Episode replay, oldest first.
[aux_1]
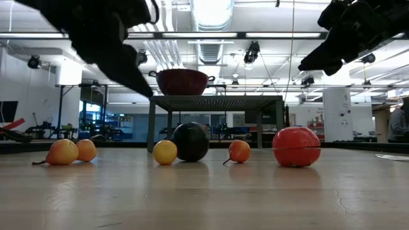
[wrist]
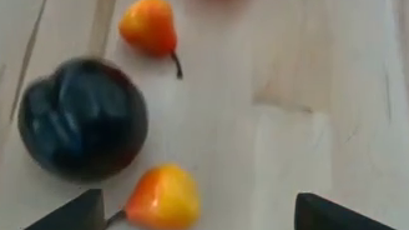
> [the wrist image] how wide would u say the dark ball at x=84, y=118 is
5.4 cm
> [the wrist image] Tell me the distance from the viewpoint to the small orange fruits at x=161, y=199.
17.5 cm
